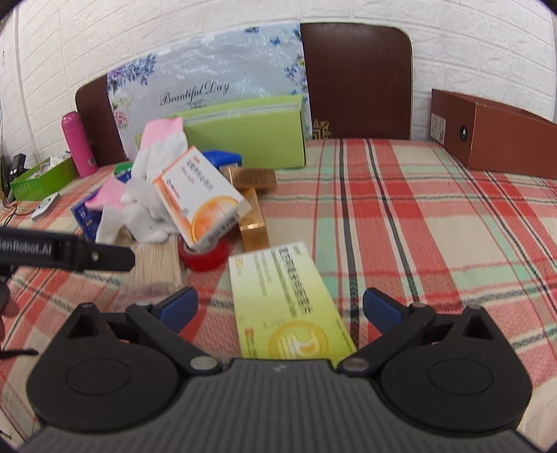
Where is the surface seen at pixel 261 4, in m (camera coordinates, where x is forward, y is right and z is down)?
(0.374, -0.034, -0.440)

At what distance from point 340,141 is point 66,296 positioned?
0.487 m

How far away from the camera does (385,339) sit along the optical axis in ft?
0.219

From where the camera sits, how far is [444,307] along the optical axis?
164mm

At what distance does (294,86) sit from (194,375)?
0.503m

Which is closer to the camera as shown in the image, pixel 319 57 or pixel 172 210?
pixel 172 210

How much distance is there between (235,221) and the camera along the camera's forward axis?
0.766ft

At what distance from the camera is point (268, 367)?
0.055 m

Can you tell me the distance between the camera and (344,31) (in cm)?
37.2

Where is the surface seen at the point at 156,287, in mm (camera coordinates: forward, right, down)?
(205, -107, 55)

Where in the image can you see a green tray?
(42,178)

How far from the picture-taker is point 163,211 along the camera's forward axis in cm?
28.2

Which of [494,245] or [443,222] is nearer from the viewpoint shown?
[494,245]

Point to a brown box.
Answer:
(494, 132)

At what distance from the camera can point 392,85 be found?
41.4 cm

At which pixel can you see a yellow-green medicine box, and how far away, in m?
(289, 307), 0.166 m

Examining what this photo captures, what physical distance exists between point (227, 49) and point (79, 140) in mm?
470

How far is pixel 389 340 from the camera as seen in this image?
66 millimetres

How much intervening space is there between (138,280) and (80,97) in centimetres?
66.5
